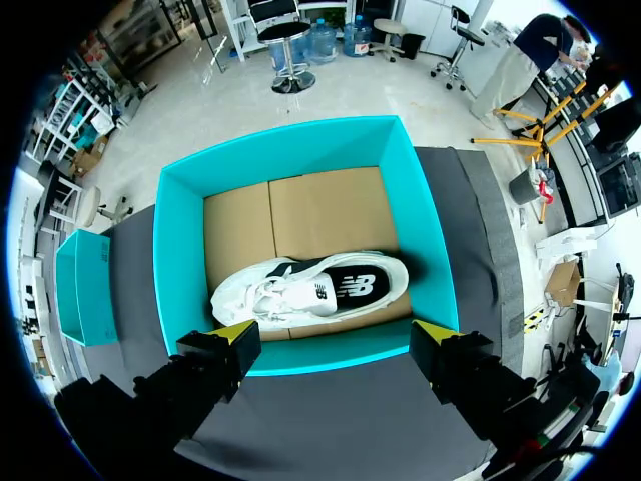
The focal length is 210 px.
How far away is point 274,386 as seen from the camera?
0.31 meters

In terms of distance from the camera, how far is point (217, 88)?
1.39m

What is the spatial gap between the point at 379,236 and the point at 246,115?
5.232 ft

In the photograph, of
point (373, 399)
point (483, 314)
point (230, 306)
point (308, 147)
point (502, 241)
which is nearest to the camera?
point (230, 306)

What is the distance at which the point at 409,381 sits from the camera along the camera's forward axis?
31.9 centimetres

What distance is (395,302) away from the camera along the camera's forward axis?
0.34 meters

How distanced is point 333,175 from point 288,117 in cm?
128.7

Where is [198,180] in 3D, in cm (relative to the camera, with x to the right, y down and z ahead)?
(-23.6, -11.3, 29.3)

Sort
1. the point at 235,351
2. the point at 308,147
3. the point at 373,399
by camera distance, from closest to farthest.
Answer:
1. the point at 235,351
2. the point at 308,147
3. the point at 373,399

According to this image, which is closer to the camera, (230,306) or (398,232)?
(230,306)

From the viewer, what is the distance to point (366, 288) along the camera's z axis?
0.29 meters

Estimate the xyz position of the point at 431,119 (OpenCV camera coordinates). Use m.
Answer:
(0.759, -1.016, 1.341)

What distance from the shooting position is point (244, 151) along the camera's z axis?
26.2 centimetres

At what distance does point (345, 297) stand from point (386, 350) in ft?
0.34

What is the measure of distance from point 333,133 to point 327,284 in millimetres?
206

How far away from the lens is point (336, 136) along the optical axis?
0.900ft

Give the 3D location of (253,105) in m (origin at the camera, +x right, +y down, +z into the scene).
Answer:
(-0.670, -1.145, 1.336)

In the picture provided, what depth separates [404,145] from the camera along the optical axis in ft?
0.82

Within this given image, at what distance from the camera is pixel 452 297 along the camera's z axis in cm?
21.2

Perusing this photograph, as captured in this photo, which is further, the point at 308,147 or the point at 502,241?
the point at 502,241

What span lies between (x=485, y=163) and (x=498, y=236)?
19.0 cm

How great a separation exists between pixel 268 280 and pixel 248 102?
1.77 meters
